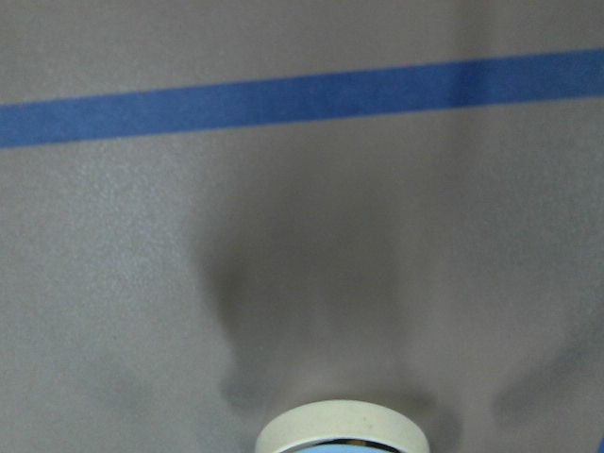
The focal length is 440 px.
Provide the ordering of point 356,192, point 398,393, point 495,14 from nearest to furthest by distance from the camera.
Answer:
point 495,14, point 356,192, point 398,393

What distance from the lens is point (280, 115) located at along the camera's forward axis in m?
0.110

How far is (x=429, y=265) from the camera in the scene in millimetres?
132

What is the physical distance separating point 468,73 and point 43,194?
0.118 m

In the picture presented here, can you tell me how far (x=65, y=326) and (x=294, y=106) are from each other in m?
0.110

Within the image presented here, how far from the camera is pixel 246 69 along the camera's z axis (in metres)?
0.105

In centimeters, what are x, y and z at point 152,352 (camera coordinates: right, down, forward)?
(-5.3, 4.4, 15.5)

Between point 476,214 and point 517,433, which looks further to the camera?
point 517,433

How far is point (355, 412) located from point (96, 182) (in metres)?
0.116

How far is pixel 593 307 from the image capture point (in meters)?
0.139

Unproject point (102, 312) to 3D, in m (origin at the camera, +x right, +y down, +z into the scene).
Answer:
(-0.067, 0.028, 0.147)

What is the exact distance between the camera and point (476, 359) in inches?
5.98

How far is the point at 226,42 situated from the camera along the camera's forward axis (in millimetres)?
102

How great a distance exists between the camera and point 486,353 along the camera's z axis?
150 millimetres

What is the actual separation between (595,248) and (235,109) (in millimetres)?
110

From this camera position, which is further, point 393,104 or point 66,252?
point 66,252

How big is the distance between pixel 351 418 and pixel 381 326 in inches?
1.47

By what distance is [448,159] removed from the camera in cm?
11.5

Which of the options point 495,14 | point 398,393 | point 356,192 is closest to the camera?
point 495,14

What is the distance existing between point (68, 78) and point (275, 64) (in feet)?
0.168

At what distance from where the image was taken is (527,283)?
13.5 centimetres

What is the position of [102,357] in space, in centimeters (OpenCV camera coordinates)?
(-7.2, 4.6, 15.8)
